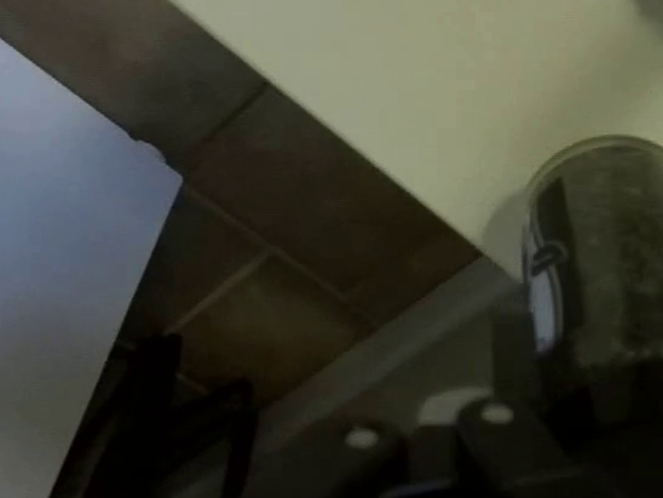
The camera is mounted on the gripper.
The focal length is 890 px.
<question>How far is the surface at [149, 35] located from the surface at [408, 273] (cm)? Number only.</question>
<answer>44.6</answer>
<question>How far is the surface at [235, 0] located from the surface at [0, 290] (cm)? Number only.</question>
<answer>68.5</answer>
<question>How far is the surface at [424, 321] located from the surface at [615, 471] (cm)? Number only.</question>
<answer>109.1</answer>
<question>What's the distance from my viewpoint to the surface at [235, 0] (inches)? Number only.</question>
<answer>9.0</answer>
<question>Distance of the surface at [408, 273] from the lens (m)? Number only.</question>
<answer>1.226</answer>
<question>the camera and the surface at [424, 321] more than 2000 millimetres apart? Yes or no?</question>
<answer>No.</answer>
